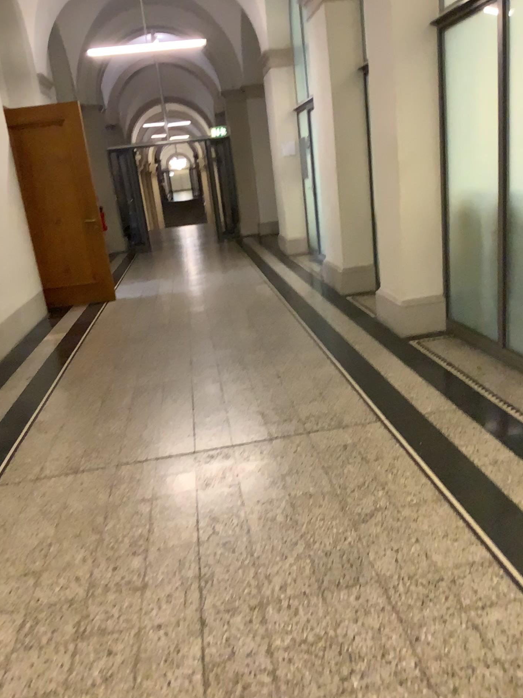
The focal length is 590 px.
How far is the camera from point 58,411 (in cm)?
388

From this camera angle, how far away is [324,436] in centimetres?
310

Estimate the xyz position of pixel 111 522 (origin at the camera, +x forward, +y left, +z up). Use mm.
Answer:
(2530, 645, -743)

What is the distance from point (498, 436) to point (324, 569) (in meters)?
1.28

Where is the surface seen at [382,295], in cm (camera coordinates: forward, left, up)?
(477, -98, 44)

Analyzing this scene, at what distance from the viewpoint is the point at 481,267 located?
12.6ft

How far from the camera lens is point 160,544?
91.8 inches

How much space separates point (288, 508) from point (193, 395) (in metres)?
1.59

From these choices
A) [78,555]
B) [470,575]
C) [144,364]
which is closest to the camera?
[470,575]

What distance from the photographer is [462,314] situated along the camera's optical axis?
13.9ft

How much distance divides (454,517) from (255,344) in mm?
2713

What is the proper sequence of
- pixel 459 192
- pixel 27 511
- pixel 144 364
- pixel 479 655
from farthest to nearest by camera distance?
pixel 144 364 → pixel 459 192 → pixel 27 511 → pixel 479 655

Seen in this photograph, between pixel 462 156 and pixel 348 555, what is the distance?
9.84 ft

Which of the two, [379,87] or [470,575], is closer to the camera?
[470,575]

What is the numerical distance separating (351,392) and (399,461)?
3.04 feet

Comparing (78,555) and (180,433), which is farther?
(180,433)

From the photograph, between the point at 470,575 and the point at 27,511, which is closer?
the point at 470,575

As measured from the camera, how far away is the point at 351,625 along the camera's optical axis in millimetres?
1814

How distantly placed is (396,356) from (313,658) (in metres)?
2.72

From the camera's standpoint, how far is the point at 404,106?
415 cm

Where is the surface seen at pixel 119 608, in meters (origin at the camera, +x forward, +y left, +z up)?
(2.01, 0.48, -0.88)

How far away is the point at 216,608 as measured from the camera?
6.41 ft

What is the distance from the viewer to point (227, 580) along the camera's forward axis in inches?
81.9
